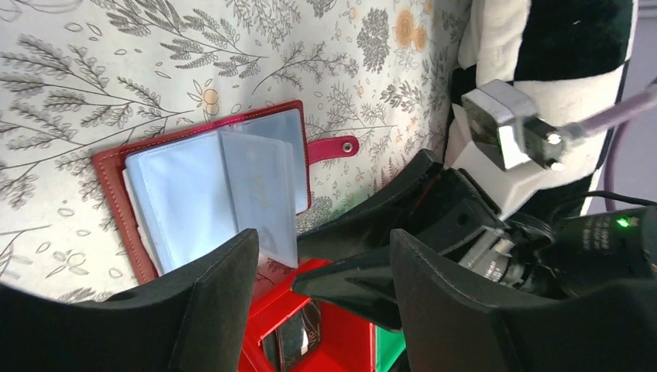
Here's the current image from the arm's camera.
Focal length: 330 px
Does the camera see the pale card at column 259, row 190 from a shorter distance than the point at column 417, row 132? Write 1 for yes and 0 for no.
1
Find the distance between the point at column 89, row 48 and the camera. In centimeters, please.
16.8 cm
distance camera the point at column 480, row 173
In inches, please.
8.3 in
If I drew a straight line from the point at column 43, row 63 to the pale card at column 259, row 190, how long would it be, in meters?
0.127 m
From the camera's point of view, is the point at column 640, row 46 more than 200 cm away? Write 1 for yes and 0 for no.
0
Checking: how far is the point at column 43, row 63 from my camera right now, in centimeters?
15.6 cm
